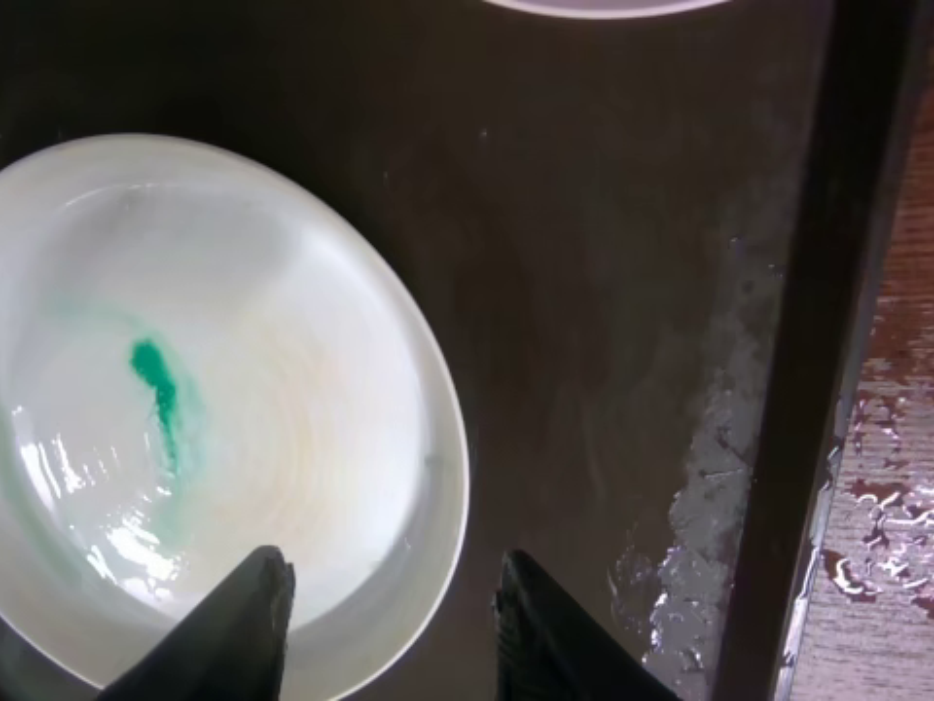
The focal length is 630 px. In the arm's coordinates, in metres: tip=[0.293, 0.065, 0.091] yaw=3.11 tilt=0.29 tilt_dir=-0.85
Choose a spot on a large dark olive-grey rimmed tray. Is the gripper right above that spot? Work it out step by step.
Large dark olive-grey rimmed tray: at (627, 293)
Spot straight below the gripper: (450, 403)
Offset right in the picture ≈ 0.048 m
Offset up in the picture ≈ 0.033 m
Picture right, in the arm's axes = (cos(yaw), sin(yaw)) = (cos(3.11), sin(3.11)) = (-1.000, 0.032)
Picture up, in the arm's axes = (-sin(yaw), cos(yaw)) = (-0.032, -1.000)
Move = offset right × picture right + offset up × picture up = 0.048 × (-1.000, 0.032) + 0.033 × (-0.032, -1.000) = (-0.049, -0.031) m
New position = tip + move = (0.293, 0.065) + (-0.049, -0.031) = (0.244, 0.034) m
Length of the move = √((-0.049)² + (-0.031)²) = 0.058 m
Lined up (within 0.02 m)? 0.058 ≥ 0.02, so no
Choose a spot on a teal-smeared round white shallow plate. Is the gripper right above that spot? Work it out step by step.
Teal-smeared round white shallow plate: at (216, 448)
Spot straight below the gripper: (450, 403)
Offset right in the picture ≈ -0.075 m
Offset up in the picture ≈ -0.021 m
Picture right, in the arm's axes = (cos(yaw), sin(yaw)) = (cos(3.11), sin(3.11)) = (-1.000, 0.032)
Picture up, in the arm's axes = (-sin(yaw), cos(yaw)) = (-0.032, -1.000)
Move = offset right × picture right + offset up × picture up = -0.075 × (-1.000, 0.032) + (-0.021) × (-0.032, -1.000) = (0.076, 0.019) m
New position = tip + move = (0.293, 0.065) + (0.076, 0.019) = (0.369, 0.084) m
Length of the move = √(0.076² + 0.019²) = 0.078 m
Lined up (within 0.02 m)? 0.078 ≥ 0.02, so no
